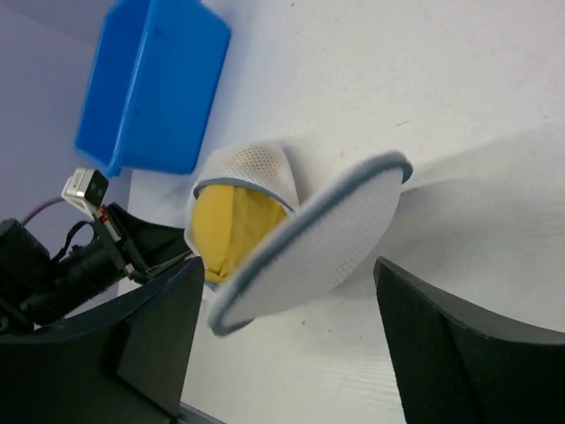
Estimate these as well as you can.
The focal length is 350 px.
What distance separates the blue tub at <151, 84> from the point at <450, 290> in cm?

44.0 centimeters

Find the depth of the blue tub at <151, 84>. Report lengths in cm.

46.5 centimeters

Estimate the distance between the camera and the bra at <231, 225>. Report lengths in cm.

30.6 centimeters

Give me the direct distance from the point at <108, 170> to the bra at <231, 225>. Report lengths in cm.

26.2 centimeters

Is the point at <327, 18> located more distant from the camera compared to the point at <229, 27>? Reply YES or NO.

NO

